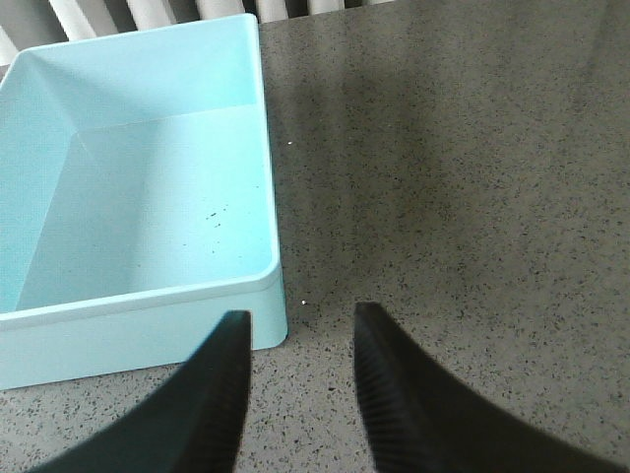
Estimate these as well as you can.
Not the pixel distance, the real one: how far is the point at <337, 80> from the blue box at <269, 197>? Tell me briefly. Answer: Just about 29.5 cm.
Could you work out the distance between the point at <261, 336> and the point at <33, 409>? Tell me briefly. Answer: Around 16.9 cm.
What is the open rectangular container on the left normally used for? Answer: It is normally used for holding or storing items.
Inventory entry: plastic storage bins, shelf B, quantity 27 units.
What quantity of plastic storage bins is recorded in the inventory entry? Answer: 27 units
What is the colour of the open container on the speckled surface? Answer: Light blue, slightly turquoise
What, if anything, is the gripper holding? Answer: Nothing
